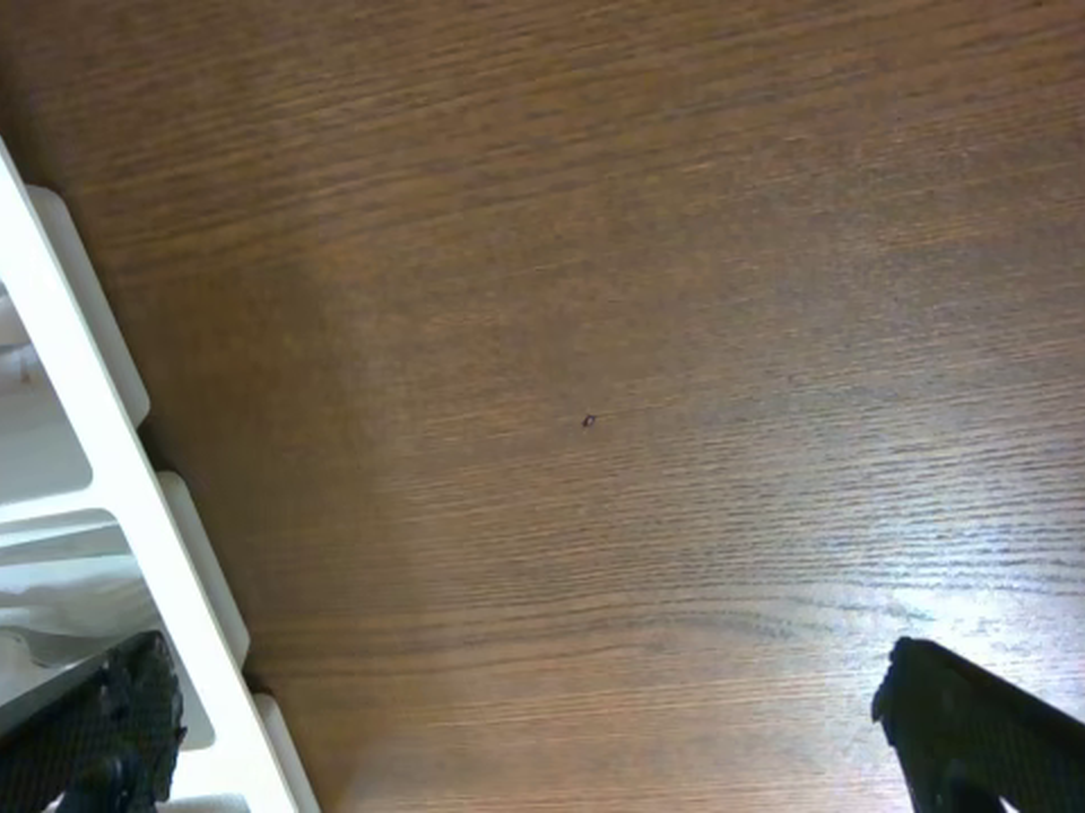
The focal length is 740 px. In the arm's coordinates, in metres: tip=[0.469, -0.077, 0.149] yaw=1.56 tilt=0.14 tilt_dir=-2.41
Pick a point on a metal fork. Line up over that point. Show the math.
Metal fork: at (55, 651)
Going straight down, the gripper lands at: (578, 358)
Gap right in the image ≈ -0.211 m
Gap up in the image ≈ -0.130 m
Image right, in the arm's axes = (cos(yaw), sin(yaw)) = (cos(1.56), sin(1.56)) = (0.011, 1.000)
Image up, in the arm's axes = (-sin(yaw), cos(yaw)) = (-1.000, 0.011)
Move = gap right · image right + gap up · image up = -0.211 · (0.011, 1.000) + (-0.130) · (-1.000, 0.011) = (0.128, -0.212) m
Goal = tip + move = (0.469, -0.077) + (0.128, -0.212) = (0.597, -0.289) m
Length of the move = √(0.128² + (-0.212)²) = 0.248 m
Lined up before the move (within 0.02 m)? 0.248 ≥ 0.02, so no
